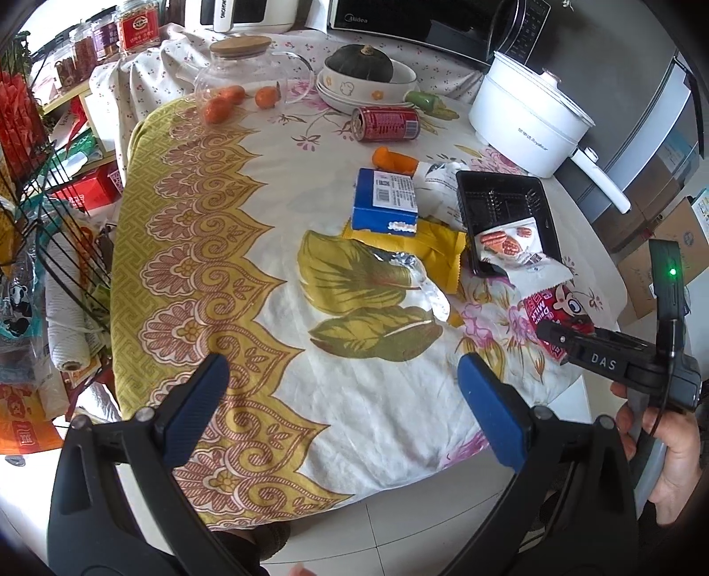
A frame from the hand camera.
Tell me how far into the scene point (525,378) sits, measured from the camera. A rough figure will do. Answer in a sentence.
The distance between the lens and point (525,378) is 215mm.
Tell me how far into the scene point (373,278) sits, measured from the camera. A rough figure will do. Answer in a sentence.
The distance between the lens and point (373,278) is 242mm.
Tell me how far into the scene point (447,437) sits, measured from the camera. A rough figure will do. Answer in a sentence.
The distance between the lens and point (447,437) is 183mm.
Tell me how far into the scene point (301,450) sits, measured from the camera. A rough figure will do. Answer in a sentence.
The distance between the lens and point (301,450) is 165mm.
Tell me how far into the scene point (410,133) sits, measured from the camera. A rough figure will do. Answer in a sentence.
The distance between the lens and point (410,133) is 332mm.
Tell me how far into the scene point (239,319) sits, measured from the camera. A rough figure will do. Answer in a sentence.
The distance between the lens and point (239,319) is 204mm.
Tell me the distance between the camera and point (533,308). A rough figure will do. Answer in a sentence.
The picture puts point (533,308) at a depth of 216mm.
